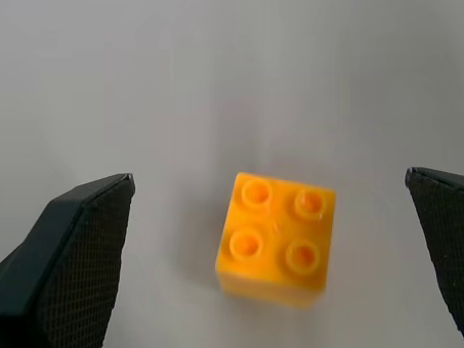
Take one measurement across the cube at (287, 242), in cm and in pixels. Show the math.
Real size ≈ 3.3 cm
Edges: (222, 230), (330, 250)
Apparent size = √((330 − 222)² + (250 − 230)²) = 110 px
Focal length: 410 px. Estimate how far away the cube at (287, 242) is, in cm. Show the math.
Depth = focal length × real size ÷ apparent size = 410 × 3.3 ÷ 110 = 12.3 cm
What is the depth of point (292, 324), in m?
0.141
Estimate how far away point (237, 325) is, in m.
0.141
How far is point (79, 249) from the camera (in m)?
0.067
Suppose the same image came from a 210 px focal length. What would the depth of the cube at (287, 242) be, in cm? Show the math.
Depth = focal length × real size ÷ apparent size = 210 × 3.3 ÷ 110 = 6.3 cm
